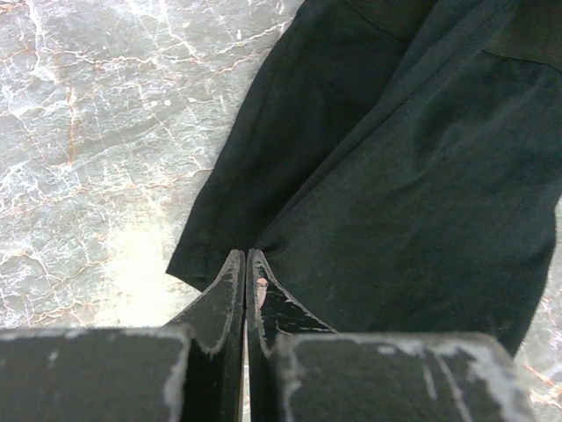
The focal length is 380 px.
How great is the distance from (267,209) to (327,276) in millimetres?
50

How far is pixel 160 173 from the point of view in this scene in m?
0.20

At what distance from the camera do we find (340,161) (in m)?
0.21

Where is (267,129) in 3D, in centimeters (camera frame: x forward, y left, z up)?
(21.1, 0.8, 4.5)

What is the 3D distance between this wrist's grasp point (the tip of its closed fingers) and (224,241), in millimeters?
61

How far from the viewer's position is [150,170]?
0.20 meters

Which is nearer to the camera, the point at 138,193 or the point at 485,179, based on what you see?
the point at 138,193

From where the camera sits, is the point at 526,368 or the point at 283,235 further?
the point at 526,368

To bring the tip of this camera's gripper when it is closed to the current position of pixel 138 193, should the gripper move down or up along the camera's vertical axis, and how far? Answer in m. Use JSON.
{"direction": "up", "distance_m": 0.028}

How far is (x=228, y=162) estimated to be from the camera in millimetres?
208

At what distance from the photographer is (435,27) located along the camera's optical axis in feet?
0.72

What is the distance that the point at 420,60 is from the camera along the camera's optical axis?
21.7 centimetres

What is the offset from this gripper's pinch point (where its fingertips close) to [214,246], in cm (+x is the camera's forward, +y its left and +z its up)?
(5.8, 2.3, -0.1)

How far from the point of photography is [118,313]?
0.20 meters

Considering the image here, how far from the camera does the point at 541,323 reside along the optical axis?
0.24 m

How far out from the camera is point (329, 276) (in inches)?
8.45

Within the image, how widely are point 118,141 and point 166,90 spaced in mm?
38

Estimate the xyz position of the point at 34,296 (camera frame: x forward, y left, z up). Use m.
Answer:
(0.194, 0.133, -0.046)

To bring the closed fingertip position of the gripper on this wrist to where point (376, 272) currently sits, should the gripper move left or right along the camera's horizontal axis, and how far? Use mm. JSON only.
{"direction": "right", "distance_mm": 67}

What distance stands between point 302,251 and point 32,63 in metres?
0.18

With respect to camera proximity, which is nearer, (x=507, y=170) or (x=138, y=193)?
(x=138, y=193)

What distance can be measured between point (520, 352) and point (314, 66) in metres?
0.21

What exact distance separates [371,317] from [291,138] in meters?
0.11

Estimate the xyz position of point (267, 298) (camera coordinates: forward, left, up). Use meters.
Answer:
(0.095, 0.004, -0.022)

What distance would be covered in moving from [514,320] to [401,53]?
16.8 centimetres
